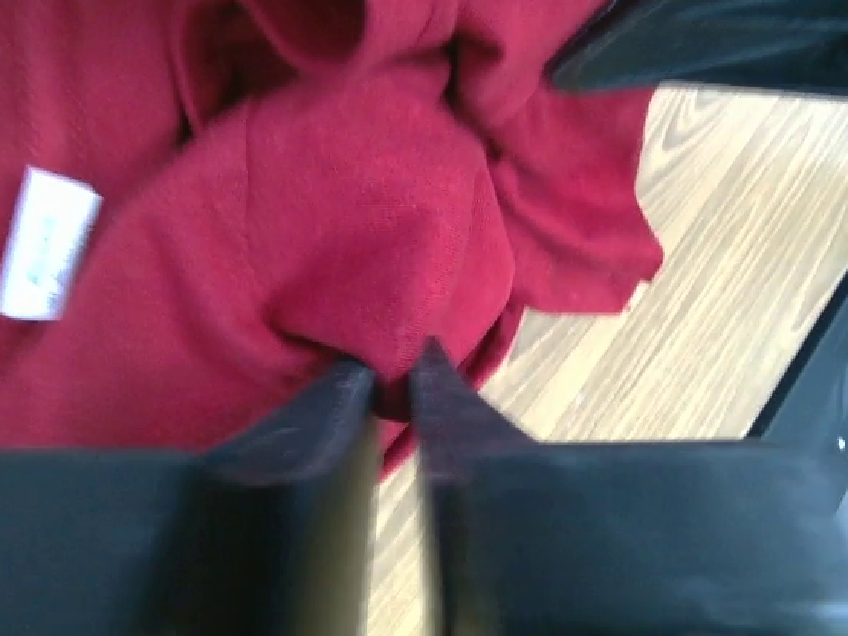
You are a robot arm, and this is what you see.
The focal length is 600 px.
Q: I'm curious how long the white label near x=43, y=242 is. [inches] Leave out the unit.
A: 1.2
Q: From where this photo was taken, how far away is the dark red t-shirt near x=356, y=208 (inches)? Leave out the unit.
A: 4.8
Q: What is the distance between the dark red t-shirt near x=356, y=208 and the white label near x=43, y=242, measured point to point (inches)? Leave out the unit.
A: 2.5
